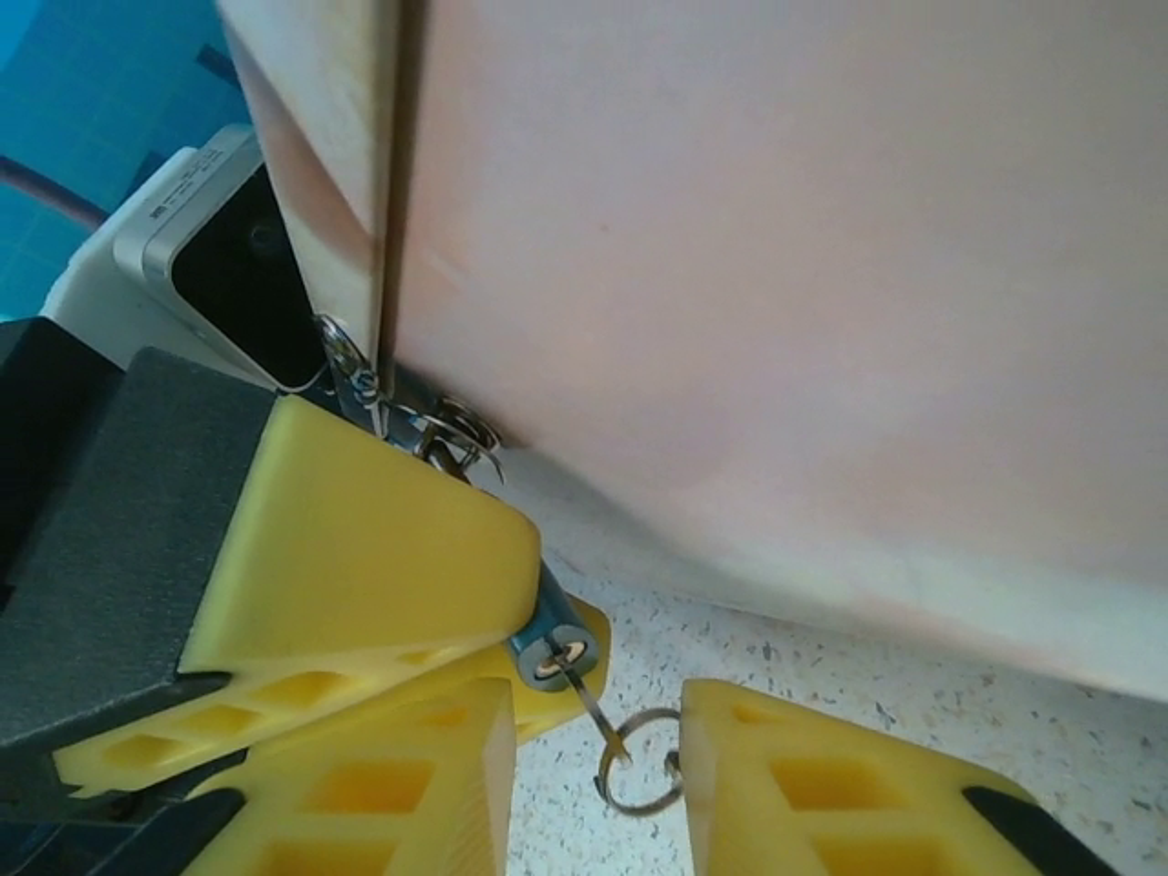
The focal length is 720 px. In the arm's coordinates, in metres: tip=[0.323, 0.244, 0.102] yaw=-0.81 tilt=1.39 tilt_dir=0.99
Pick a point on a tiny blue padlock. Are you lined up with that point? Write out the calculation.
Tiny blue padlock: at (552, 626)
Spot straight below the gripper: (597, 710)
Offset right in the image ≈ 0.003 m
Offset up in the image ≈ 0.007 m
Image right, in the arm's axes = (cos(yaw), sin(yaw)) = (cos(-0.81), sin(-0.81)) = (0.689, -0.724)
Image up, in the arm's axes = (-sin(yaw), cos(yaw)) = (0.724, 0.689)
Move = offset right × image right + offset up × image up = 0.003 × (0.689, -0.724) + 0.007 × (0.724, 0.689) = (0.007, 0.003) m
Target = tip + move = (0.323, 0.244) + (0.007, 0.003) = (0.330, 0.247) m
Distance to move = √(0.007² + 0.003²) = 0.008 m
Lined up (within 0.02 m)? 0.008 < 0.02, so yes
